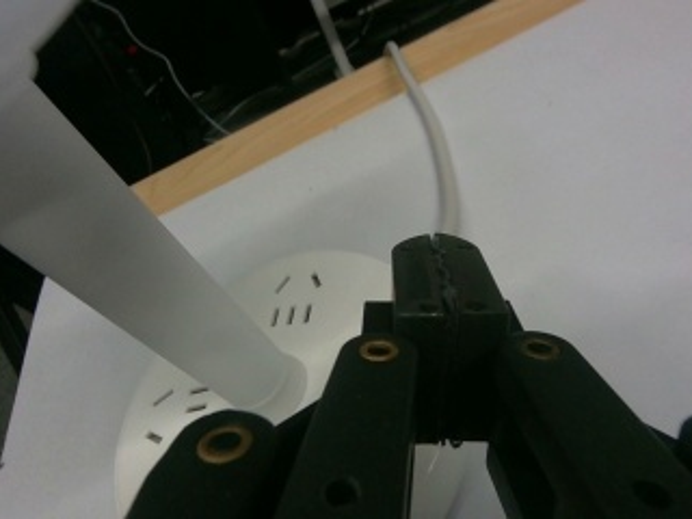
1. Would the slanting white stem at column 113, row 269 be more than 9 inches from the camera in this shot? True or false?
False
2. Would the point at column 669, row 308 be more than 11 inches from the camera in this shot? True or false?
False
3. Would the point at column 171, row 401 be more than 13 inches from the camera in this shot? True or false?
False
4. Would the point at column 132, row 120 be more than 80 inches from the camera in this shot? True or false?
False
